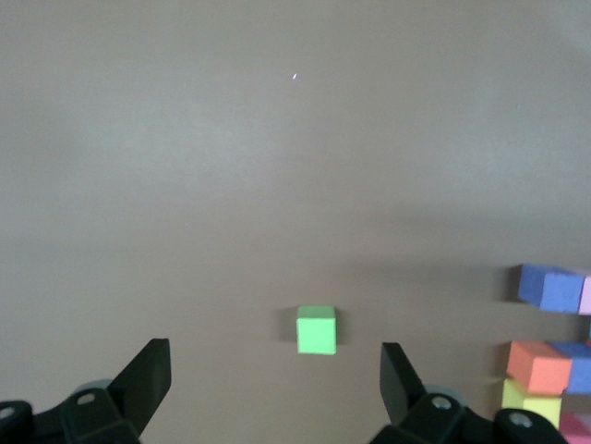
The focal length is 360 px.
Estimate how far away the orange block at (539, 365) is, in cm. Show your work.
Actual size ~ 8.7 cm
Endpoints: (535, 392), (543, 342)
Apparent size = sqrt((543 - 535)**2 + (392 - 342)**2) = 51 px
Depth = focal length * actual size / apparent size = 360 * 8.7 / 51 = 61.4 cm
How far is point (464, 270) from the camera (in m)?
0.61
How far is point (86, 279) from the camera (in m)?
0.64
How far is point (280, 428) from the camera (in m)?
0.67
